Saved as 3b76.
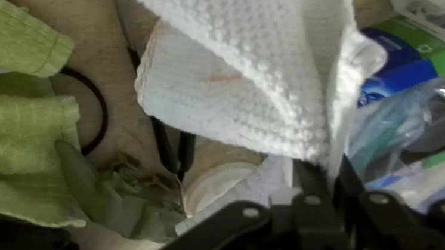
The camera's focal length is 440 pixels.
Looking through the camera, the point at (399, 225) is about 11 centimeters away.
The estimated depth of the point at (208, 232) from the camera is 11 centimeters.
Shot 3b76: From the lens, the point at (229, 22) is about 15 centimeters away.
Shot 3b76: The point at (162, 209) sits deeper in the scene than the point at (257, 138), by 22 centimeters.
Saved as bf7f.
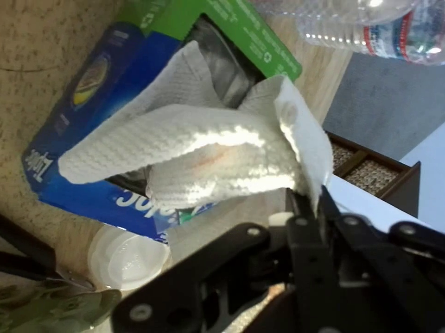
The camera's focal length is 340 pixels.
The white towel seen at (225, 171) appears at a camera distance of 16 centimeters.
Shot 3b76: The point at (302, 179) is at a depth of 14 centimeters.
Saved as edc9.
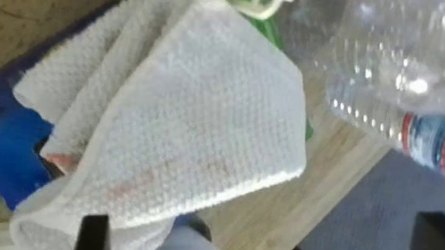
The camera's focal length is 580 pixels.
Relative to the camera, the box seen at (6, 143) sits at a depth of 31 centimeters.
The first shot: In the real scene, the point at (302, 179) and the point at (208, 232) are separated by 5 centimeters, point to point.
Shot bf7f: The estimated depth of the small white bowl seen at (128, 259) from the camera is 35 centimeters.
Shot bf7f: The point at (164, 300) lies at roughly 9 centimeters from the camera.
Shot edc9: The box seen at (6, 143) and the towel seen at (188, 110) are 13 centimeters apart.
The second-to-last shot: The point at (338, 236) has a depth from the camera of 12 centimeters.
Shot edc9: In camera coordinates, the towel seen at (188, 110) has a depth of 24 centimeters.
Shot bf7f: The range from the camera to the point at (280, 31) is 37 centimeters.
